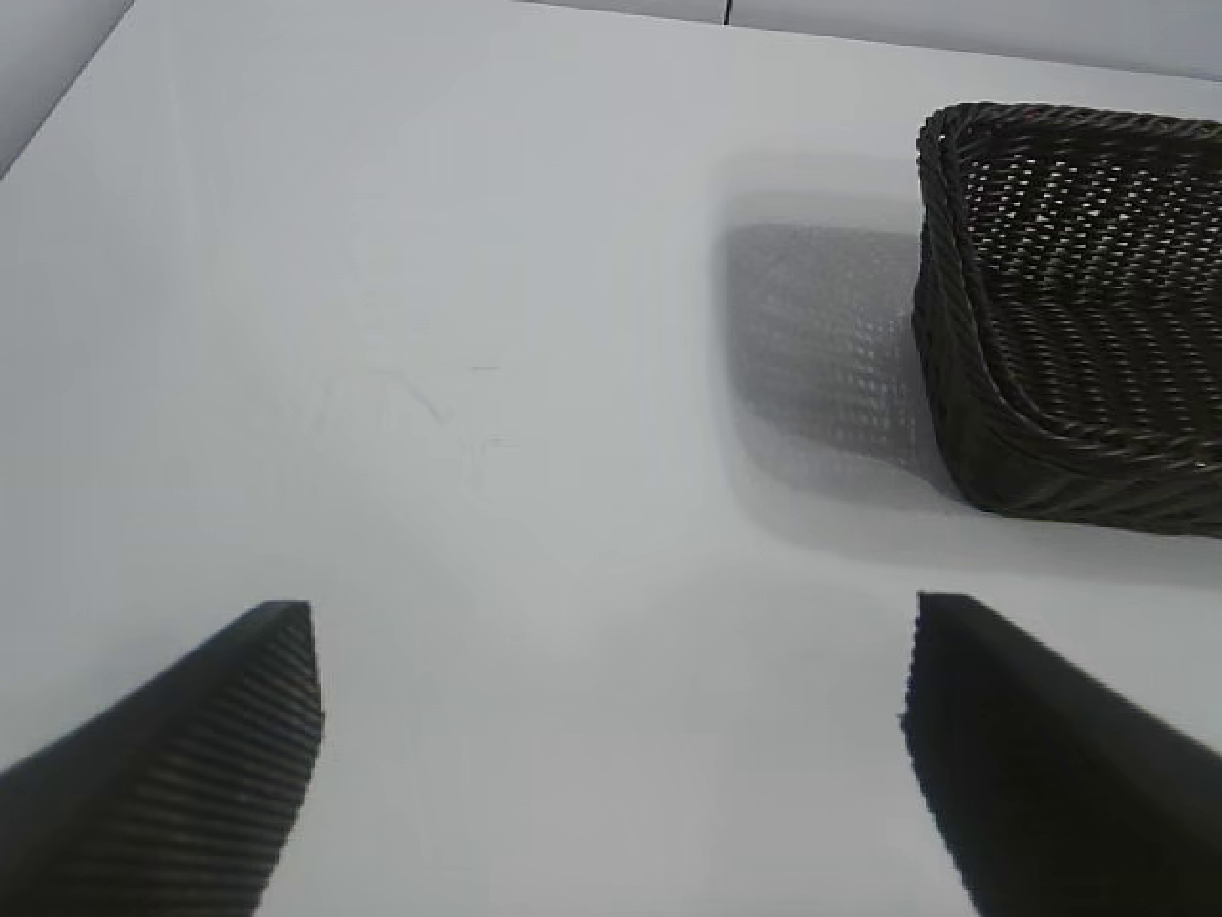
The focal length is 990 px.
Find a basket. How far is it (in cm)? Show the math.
Location: (1066, 316)
Endpoints: (1067, 107), (1067, 520)
Apparent span = 520 - 107 = 413 px
Real span ≈ 19.0 cm
Depth = focal length * real span / apparent span = 990 * 19.0 / 413 = 45.5 cm
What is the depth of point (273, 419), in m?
0.42
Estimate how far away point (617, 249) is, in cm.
51.7
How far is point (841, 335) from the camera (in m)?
0.50
